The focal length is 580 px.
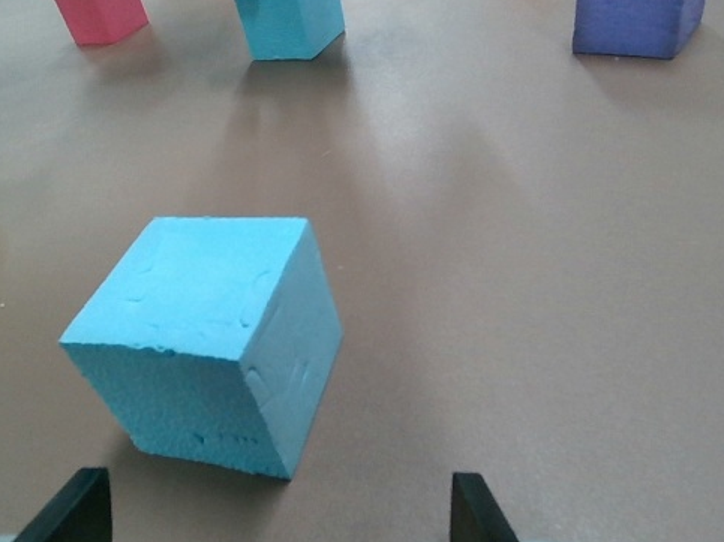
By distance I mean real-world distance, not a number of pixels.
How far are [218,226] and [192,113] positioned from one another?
0.850 ft

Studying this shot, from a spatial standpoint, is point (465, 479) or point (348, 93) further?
point (348, 93)

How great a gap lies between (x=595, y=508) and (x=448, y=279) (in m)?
0.104

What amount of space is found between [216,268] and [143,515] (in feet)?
0.274

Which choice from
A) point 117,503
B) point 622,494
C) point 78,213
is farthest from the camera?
point 78,213

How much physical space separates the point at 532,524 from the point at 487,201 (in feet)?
0.508

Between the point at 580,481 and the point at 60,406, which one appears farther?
the point at 60,406

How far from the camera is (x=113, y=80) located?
502 millimetres

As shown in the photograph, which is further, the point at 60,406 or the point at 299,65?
the point at 299,65

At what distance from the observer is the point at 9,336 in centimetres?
25.8

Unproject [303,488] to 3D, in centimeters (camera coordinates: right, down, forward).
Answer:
(-1.8, 6.8, 17.9)

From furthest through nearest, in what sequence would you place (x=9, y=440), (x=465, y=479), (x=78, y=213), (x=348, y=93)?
(x=348, y=93) > (x=78, y=213) > (x=9, y=440) > (x=465, y=479)

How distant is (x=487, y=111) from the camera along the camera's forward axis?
0.342 m

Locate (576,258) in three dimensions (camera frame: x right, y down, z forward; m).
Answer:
(0.086, -0.005, 0.238)

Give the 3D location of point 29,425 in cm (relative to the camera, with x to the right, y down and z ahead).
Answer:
(-12.9, 6.0, 21.5)

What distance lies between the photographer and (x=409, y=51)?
1.409 feet

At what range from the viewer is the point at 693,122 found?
0.298 m

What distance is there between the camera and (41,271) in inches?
11.56

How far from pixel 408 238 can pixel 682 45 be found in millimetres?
228

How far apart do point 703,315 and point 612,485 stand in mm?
77

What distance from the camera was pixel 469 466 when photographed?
0.177 meters

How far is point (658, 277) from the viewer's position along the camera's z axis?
22.4 cm

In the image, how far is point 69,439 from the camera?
0.207 meters
